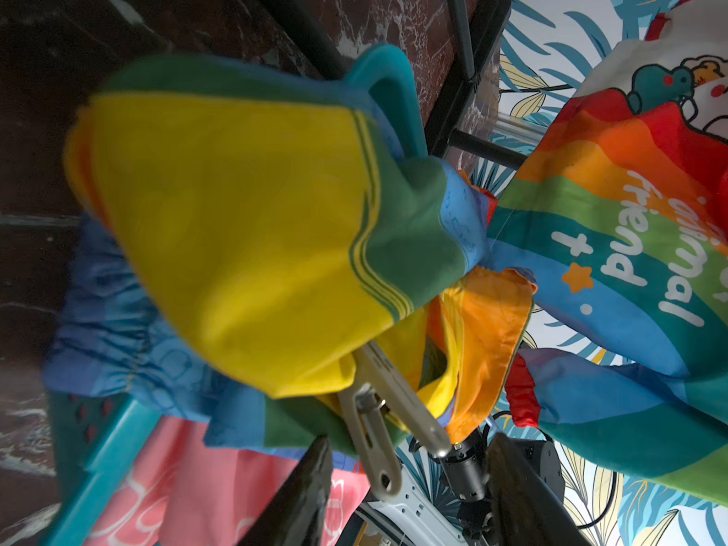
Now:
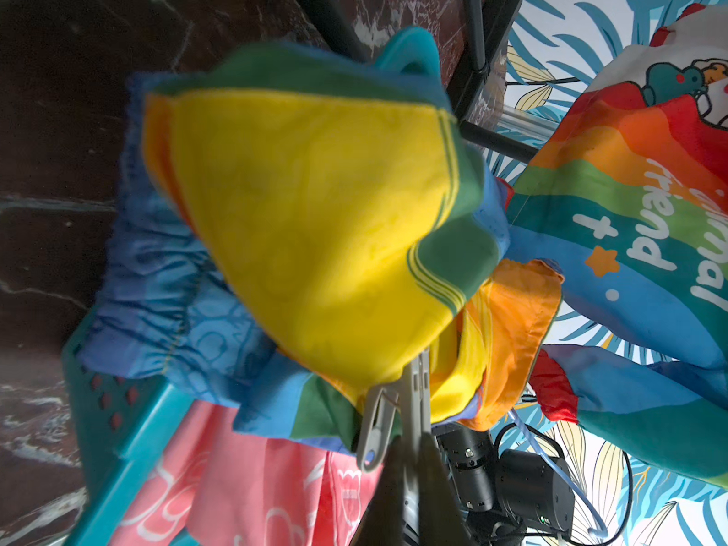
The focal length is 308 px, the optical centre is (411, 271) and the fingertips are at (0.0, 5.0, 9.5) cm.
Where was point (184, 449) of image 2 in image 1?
[154, 462]
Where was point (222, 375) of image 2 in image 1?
[188, 391]
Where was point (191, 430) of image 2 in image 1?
[160, 443]
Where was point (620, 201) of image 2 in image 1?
[597, 218]
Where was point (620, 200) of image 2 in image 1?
[597, 217]
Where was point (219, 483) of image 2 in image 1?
[188, 494]
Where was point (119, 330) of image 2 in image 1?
[79, 350]
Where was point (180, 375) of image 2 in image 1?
[144, 392]
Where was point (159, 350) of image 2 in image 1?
[122, 368]
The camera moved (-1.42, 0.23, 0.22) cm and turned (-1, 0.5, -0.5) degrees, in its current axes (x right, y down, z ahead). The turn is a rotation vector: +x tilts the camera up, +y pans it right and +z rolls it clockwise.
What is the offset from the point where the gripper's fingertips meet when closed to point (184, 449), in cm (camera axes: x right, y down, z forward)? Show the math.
Match in image 1: (154, 462)
Lens distortion: small
Corrected for the turn = (154, 462) rotated by (1, -0.5, 0.5) degrees = (151, 454)
Disparity in x = 151 - 184 = -33 px
Pixels from centre = 151 - 411 = -260 px
Depth = (focal length × move right - pixels from centre × move ahead) / disparity = (308 × (-1.42) - (-260) × 0.22) / (-33) = (-437.36 - (-57.2)) / (-33) = -380.16 / (-33) = 11.5 cm
Right of the camera ≈ -8.5 cm
Down from the camera ≈ 6.2 cm
From the fingertips = (right, down, depth) - fingertips = (-8.5, 6.2, 11.5) - (0.0, 5.0, 9.5) = (-8.5, 1.2, 2.0) cm
If I closed now, would that point be between the fingertips? no
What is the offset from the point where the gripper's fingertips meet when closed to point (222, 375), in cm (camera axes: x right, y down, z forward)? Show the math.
Match in image 1: (188, 391)
Lens distortion: small
Corrected for the turn = (188, 391) rotated by (1, -0.5, 0.5) degrees = (184, 384)
Disparity in x = 184 - 222 = -38 px
Pixels from centre = 184 - 411 = -227 px
Depth = (focal length × move right - pixels from centre × move ahead) / disparity = (308 × (-1.42) - (-227) × 0.22) / (-38) = (-437.36 - (-49.94)) / (-38) = -387.42 / (-38) = 10.2 cm
Right of the camera ≈ -6.3 cm
Down from the camera ≈ 3.2 cm
From the fingertips = (right, down, depth) - fingertips = (-6.3, 3.2, 10.2) - (0.0, 5.0, 9.5) = (-6.3, -1.8, 0.7) cm
If I closed now, would that point be between the fingertips? no
